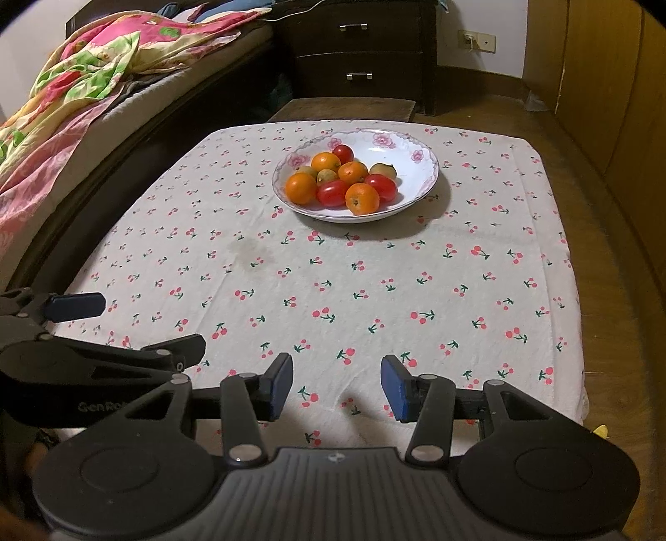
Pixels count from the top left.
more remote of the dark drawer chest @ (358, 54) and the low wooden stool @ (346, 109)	The dark drawer chest
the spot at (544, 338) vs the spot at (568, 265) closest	The spot at (544, 338)
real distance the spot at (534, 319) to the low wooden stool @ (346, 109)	50.4 centimetres
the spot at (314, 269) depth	28.8 centimetres
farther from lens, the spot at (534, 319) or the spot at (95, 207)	The spot at (95, 207)
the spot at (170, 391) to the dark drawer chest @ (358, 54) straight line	115.8 centimetres
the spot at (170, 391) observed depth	7.8 centimetres
